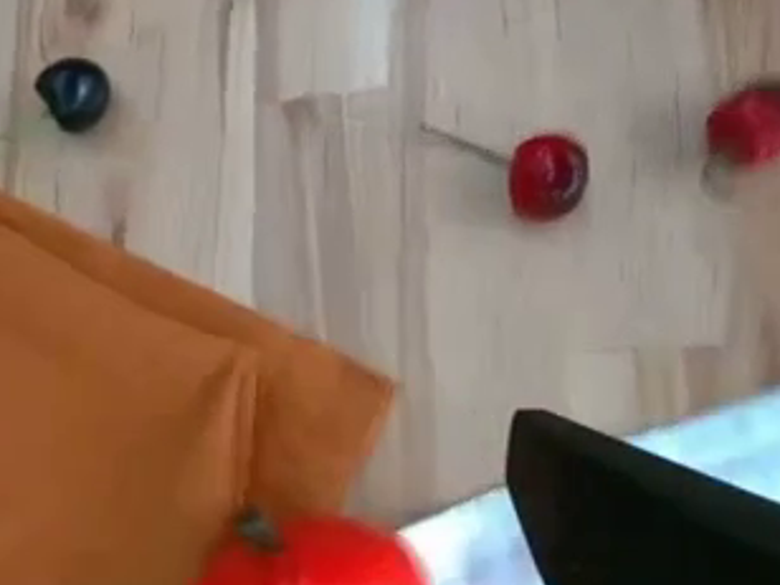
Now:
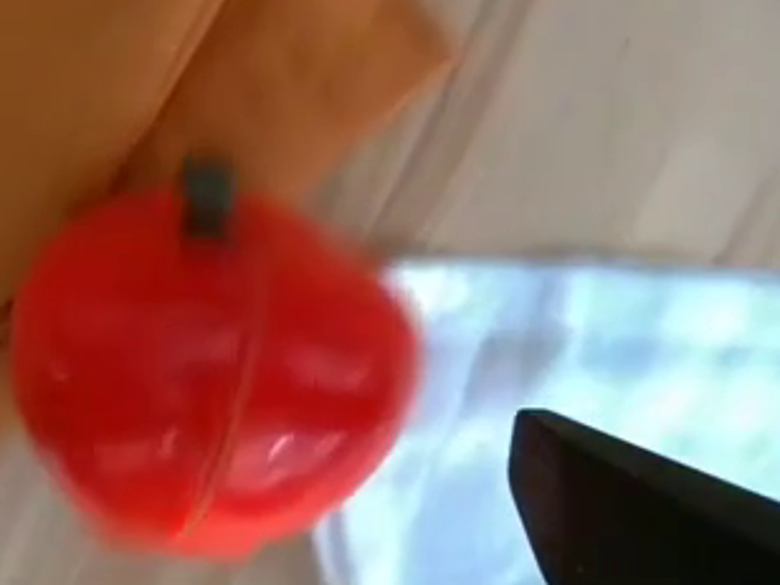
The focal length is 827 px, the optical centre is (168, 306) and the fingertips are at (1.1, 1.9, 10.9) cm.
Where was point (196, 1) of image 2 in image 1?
[228, 428]
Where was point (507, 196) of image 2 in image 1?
[475, 444]
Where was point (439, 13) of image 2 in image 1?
[376, 365]
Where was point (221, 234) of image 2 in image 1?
[282, 545]
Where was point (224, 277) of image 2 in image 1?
[282, 570]
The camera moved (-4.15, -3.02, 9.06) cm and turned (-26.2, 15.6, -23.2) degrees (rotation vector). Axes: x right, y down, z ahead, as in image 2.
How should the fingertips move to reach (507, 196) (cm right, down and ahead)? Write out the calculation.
Same point in image 1: (475, 444)
Lens distortion: small
With the camera's turn undone = (475, 444) rotated by (26.2, -15.6, 23.2) degrees = (241, 131)
Disparity in x = 241 - 507 = -266 px
Pixels from centre = 241 - 168 = 73 px
Depth = (focal length * move right - pixels from centre * move ahead) / disparity = (827 * (-4.15) - 73 * 9.06) / (-266) = (-3432.05 - 661.38) / (-266) = -4093.43 / (-266) = 15.4 cm
Right of the camera = (x - centre x) * depth / focal length = (507 - 168) * 15.4 / 827 = 6.3 cm
Down from the camera = (y - centre y) * depth / focal length = (196 - 306) * 15.4 / 827 = -2.0 cm
Offset = (right, down, depth) - fingertips = (6.3, -2.0, 15.4) - (1.1, 1.9, 10.9) = (5.2, -3.9, 4.5) cm
Is that point where the fingertips would close? no
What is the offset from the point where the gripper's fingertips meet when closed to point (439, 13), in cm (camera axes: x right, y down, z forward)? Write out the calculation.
Same point in image 1: (376, 365)
Lens distortion: small
With the camera's turn undone = (376, 365) rotated by (26.2, -15.6, 23.2) degrees = (192, 19)
Disparity in x = 192 - 439 = -247 px
Pixels from centre = 192 - 168 = 24 px
Depth = (focal length * move right - pixels from centre * move ahead) / disparity = (827 * (-4.15) - 24 * 9.06) / (-247) = (-3432.05 - 217.44) / (-247) = -3649.49 / (-247) = 14.8 cm
Right of the camera = (x - centre x) * depth / focal length = (439 - 168) * 14.8 / 827 = 4.8 cm
Down from the camera = (y - centre y) * depth / focal length = (13 - 306) * 14.8 / 827 = -5.2 cm
Offset = (right, down, depth) - fingertips = (4.8, -5.2, 14.8) - (1.1, 1.9, 10.9) = (3.7, -7.1, 3.9) cm
Is that point where the fingertips would close? no
